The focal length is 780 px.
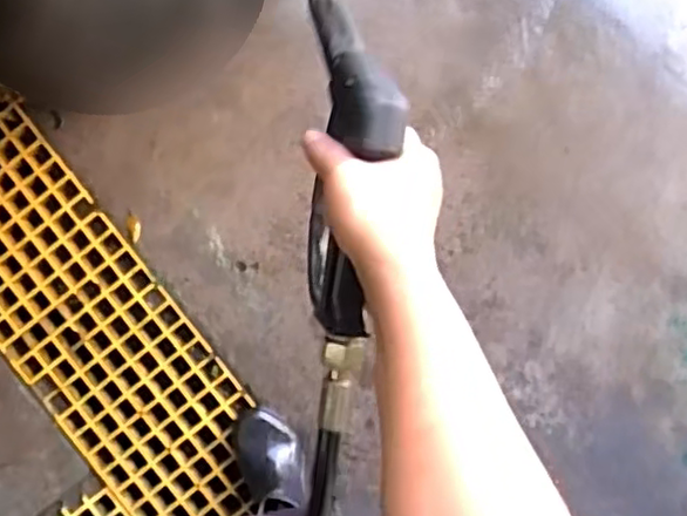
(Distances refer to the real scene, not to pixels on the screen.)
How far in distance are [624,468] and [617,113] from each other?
0.56 metres

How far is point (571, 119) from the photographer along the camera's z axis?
1.24 meters

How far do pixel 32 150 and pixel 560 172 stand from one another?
0.87 meters

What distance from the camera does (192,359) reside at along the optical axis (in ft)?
4.22

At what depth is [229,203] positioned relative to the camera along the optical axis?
4.242 feet

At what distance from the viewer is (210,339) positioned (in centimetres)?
129.2

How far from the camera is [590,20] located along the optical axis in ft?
4.08

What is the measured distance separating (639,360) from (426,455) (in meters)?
0.98

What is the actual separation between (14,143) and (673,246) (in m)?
1.08

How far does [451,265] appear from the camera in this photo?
4.103 ft

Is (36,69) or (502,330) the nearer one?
(36,69)

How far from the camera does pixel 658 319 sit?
1.25 m

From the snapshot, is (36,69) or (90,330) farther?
(90,330)

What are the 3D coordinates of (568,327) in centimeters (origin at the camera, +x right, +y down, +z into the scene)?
(35.4, 11.0, 125.6)

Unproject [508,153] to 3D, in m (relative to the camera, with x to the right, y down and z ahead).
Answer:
(0.260, -0.166, 1.237)

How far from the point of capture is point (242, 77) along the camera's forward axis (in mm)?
1277

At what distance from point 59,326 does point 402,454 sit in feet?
3.36

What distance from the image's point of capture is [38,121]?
4.143ft

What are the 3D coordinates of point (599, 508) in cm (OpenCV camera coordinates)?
(41.4, 40.5, 130.0)

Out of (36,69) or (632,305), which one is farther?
(632,305)

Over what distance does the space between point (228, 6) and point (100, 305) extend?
54.0cm
